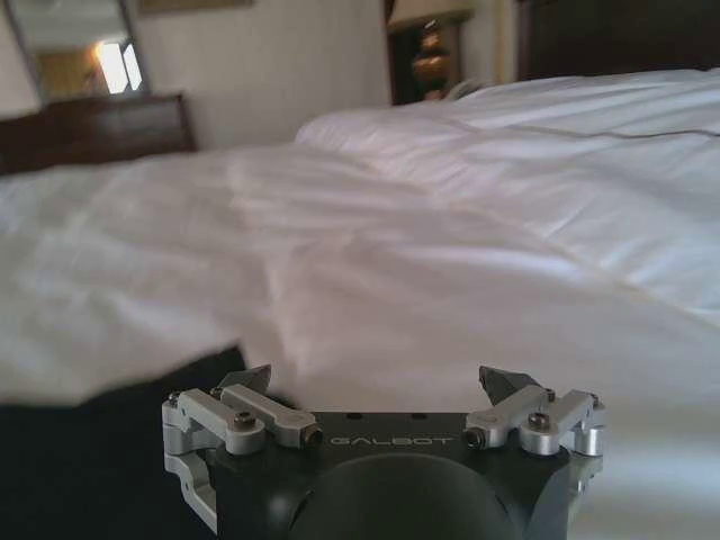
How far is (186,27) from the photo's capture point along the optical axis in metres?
3.06

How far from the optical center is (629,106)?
53.3 centimetres

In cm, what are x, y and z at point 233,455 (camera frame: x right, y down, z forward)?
(-3.2, 4.8, 11.7)

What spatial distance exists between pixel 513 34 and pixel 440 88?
49.4cm

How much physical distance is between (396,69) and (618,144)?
3.35 metres

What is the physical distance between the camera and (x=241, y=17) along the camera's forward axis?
314.3 cm

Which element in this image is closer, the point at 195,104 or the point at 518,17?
the point at 518,17

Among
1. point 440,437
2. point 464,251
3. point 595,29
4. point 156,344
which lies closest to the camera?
point 440,437

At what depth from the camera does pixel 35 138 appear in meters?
2.64

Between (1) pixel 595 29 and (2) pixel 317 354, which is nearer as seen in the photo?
(2) pixel 317 354

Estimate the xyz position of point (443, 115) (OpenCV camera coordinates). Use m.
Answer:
(0.184, -0.331, 0.921)

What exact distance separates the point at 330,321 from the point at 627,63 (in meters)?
1.67

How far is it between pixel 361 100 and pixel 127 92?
1.73m

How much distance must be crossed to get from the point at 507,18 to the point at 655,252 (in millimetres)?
2157

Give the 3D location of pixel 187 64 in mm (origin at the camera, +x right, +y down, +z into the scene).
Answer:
(-1207, -1498, 3141)

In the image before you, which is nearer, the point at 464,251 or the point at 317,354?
the point at 317,354

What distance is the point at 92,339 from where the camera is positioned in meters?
0.35

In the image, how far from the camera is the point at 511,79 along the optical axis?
2110mm

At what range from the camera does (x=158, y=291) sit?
412 mm

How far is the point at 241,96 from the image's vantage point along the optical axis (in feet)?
10.87

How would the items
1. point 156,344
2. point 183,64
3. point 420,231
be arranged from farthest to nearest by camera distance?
1. point 183,64
2. point 420,231
3. point 156,344

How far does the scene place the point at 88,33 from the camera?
2.89m

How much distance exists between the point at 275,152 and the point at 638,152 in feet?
3.16
